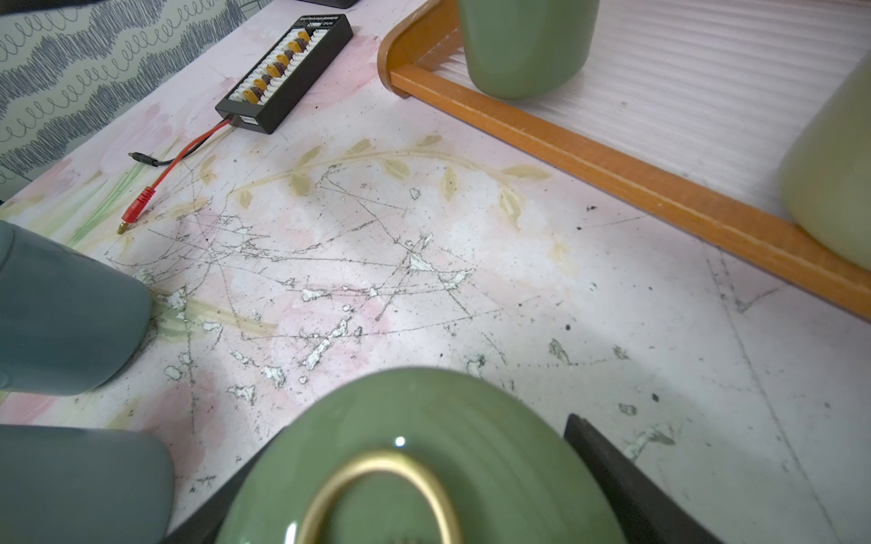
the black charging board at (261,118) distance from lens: 26.5 cm
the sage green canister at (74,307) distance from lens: 17.1 cm
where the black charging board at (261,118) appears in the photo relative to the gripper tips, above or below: above
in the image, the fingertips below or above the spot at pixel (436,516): above
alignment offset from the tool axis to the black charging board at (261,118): 15.0 cm to the left; 7.7 cm up
